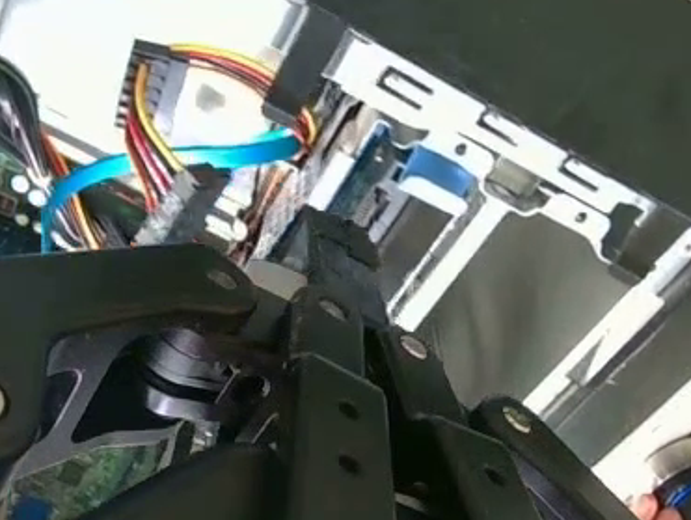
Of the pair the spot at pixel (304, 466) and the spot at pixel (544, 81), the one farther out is the spot at pixel (544, 81).
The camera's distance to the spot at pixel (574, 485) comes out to 11 centimeters.
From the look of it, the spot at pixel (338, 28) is 16 centimeters from the camera.
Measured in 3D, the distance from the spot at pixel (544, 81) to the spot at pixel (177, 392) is 10 centimeters.
